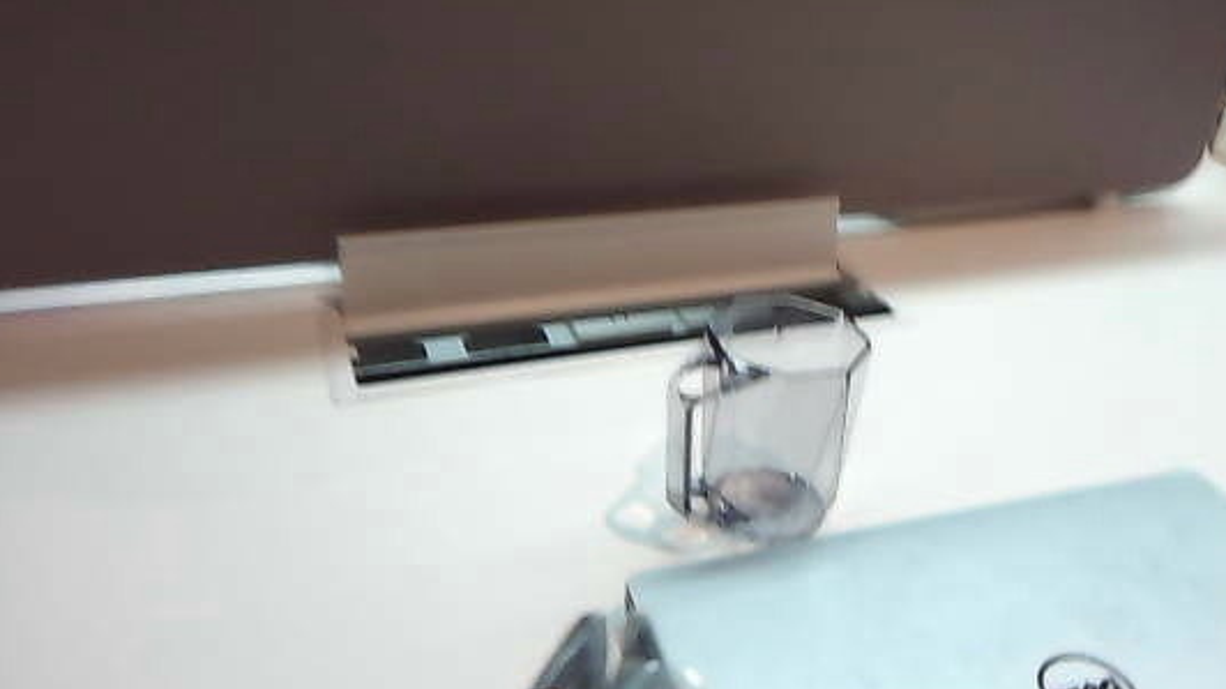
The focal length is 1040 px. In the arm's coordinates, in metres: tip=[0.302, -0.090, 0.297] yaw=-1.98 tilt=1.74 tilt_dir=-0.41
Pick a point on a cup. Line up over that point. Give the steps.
Cup: at (761, 406)
Where the gripper would land: below the picture
Gap right in the picture ≈ 0.037 m
Gap up in the picture ≈ 0.350 m
Picture right, in the arm's axes = (cos(yaw), sin(yaw)) = (cos(-1.98), sin(-1.98)) = (-0.398, -0.917)
Picture up, in the arm's axes = (-sin(yaw), cos(yaw)) = (0.917, -0.398)
Move = gap right × picture right + gap up × picture up = 0.037 × (-0.398, -0.917) + 0.350 × (0.917, -0.398) = (0.306, -0.173) m
New position = tip + move = (0.302, -0.090) + (0.306, -0.173) = (0.608, -0.263) m
Distance to move = √(0.306² + (-0.173)²) = 0.352 m
Lined up before the move (within 0.02 m)? 0.352 ≥ 0.02, so no
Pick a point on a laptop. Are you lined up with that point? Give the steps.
Laptop: at (1116, 634)
Where the gripper would land: below the picture
Gap right in the picture ≈ 0.194 m
Gap up in the picture ≈ 0.297 m
Picture right, in the arm's axes = (cos(yaw), sin(yaw)) = (cos(-1.98), sin(-1.98)) = (-0.398, -0.917)
Picture up, in the arm's axes = (-sin(yaw), cos(yaw)) = (0.917, -0.398)
Move = gap right × picture right + gap up × picture up = 0.194 × (-0.398, -0.917) + 0.297 × (0.917, -0.398) = (0.195, -0.296) m
New position = tip + move = (0.302, -0.090) + (0.195, -0.296) = (0.497, -0.386) m
Distance to move = √(0.195² + (-0.296)²) = 0.354 m
Lined up (within 0.02 m)? 0.354 ≥ 0.02, so no
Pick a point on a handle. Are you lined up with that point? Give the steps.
Handle: at (685, 406)
Where the gripper would land: below the picture
Gap right in the picture ≈ 0.002 m
Gap up in the picture ≈ 0.349 m
Picture right, in the arm's axes = (cos(yaw), sin(yaw)) = (cos(-1.98), sin(-1.98)) = (-0.398, -0.917)
Picture up, in the arm's axes = (-sin(yaw), cos(yaw)) = (0.917, -0.398)
Move = gap right × picture right + gap up × picture up = 0.002 × (-0.398, -0.917) + 0.349 × (0.917, -0.398) = (0.319, -0.141) m
New position = tip + move = (0.302, -0.090) + (0.319, -0.141) = (0.621, -0.231) m
Distance to move = √(0.319² + (-0.141)²) = 0.349 m
Lined up (within 0.02 m)? 0.349 ≥ 0.02, so no
